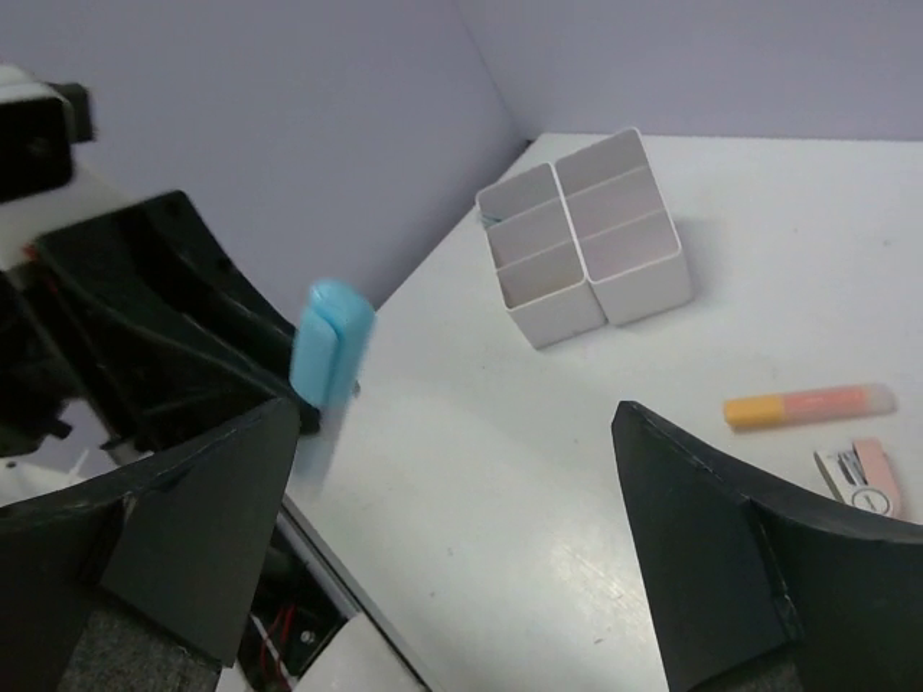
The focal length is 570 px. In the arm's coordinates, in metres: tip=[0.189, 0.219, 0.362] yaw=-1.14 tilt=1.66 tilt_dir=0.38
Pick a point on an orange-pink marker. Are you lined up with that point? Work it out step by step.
Orange-pink marker: at (860, 400)
Spot straight below the gripper: below the image
Error right in the image ~ 0.159 m
Error up in the image ~ 0.188 m
Image right, in the arm's axes = (cos(yaw), sin(yaw)) = (cos(-1.14), sin(-1.14)) = (0.418, -0.909)
Image up, in the arm's axes = (-sin(yaw), cos(yaw)) = (0.909, 0.418)
Move = error right * image right + error up * image up = 0.159 * (0.418, -0.909) + 0.188 * (0.909, 0.418) = (0.237, -0.066) m
Goal = tip + move = (0.189, 0.219) + (0.237, -0.066) = (0.426, 0.153) m
Distance to move = sqrt(0.237**2 + (-0.066)**2) = 0.246 m
Lined up (within 0.02 m)? 0.246 >= 0.02, so no
